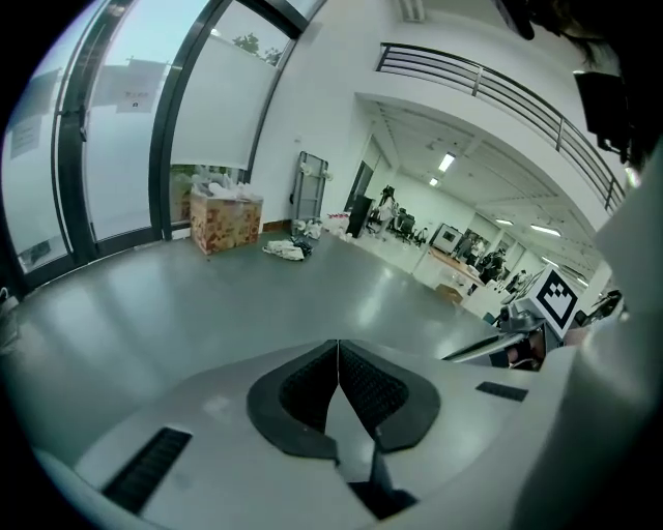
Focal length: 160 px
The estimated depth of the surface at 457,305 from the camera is 6.5 ft.
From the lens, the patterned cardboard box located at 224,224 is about 3.9 ft away.
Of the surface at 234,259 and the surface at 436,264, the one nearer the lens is the surface at 234,259.
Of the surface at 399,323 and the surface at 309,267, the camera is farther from the surface at 309,267.
